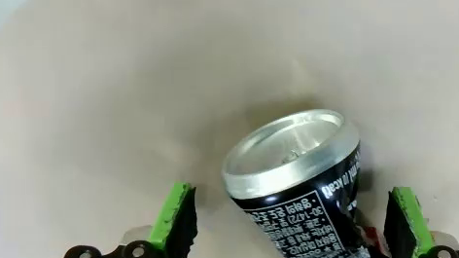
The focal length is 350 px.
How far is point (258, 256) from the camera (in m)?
0.167
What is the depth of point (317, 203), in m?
0.118
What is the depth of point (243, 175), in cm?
11.9
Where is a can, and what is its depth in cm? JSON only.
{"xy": [290, 174], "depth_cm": 11.4}
